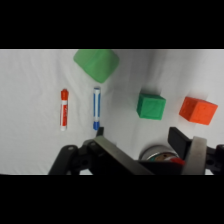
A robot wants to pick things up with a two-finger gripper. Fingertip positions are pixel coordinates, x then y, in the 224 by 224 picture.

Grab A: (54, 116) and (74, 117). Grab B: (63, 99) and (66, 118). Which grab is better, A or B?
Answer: A

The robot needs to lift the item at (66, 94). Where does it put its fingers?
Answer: [[57, 109], [71, 111]]

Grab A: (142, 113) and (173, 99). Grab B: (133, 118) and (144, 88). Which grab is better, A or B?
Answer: B

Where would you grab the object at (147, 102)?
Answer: [[147, 120], [155, 90]]

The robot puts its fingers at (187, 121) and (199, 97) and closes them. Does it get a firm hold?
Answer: Yes

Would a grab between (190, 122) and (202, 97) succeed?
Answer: Yes

